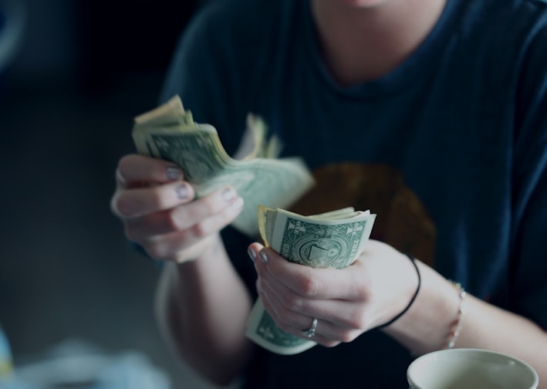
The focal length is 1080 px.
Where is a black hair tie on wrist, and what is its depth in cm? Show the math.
Pixel: (413, 297)
Opposite edges: (386, 326), (414, 258)
Size in the image = √((414 - 386)² + (326 - 258)²) = 74 px
Real size ≈ 5.6 cm
Distance = focal length · real size / size in the image = 1080 · 5.6 / 74 = 81.7 cm
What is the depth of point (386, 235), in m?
0.92
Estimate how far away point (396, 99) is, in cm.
98.6
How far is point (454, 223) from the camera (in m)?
0.94
